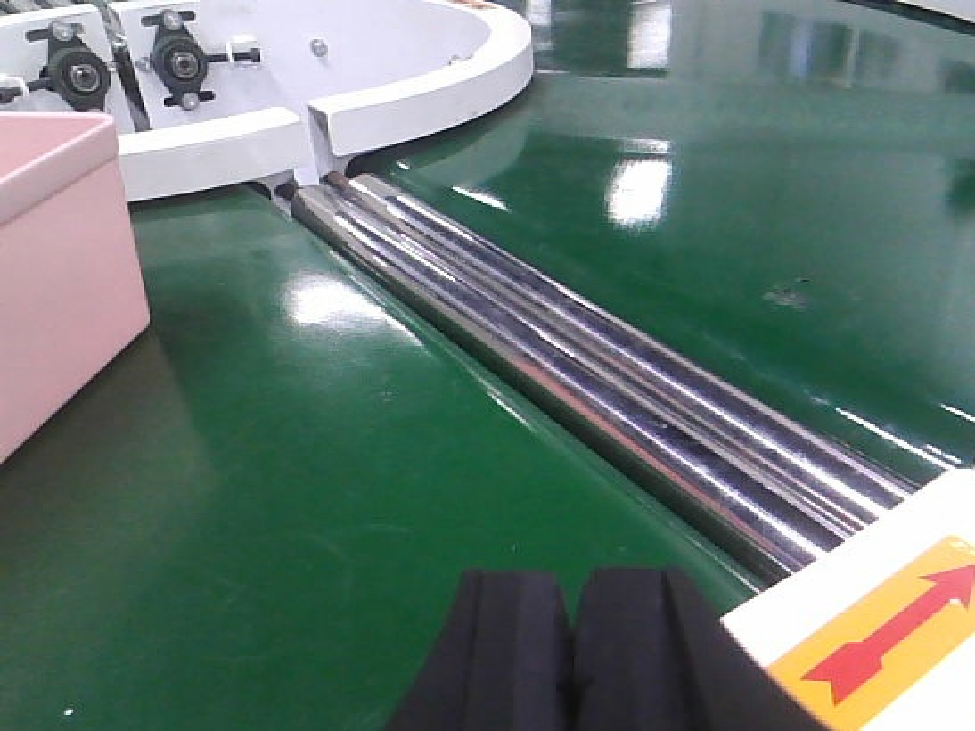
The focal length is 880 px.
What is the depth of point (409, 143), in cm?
67.4
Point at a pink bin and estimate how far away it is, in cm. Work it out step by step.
Pixel: (63, 268)
Edge pixels: (74, 113), (74, 394)
Size in pixels = 394 - 113 = 281 px
True size ≈ 12.6 cm
Depth = focal length × true size / size in pixels = 880 × 12.6 / 281 = 39.5 cm
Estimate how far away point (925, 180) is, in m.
0.598
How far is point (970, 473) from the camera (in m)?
0.280
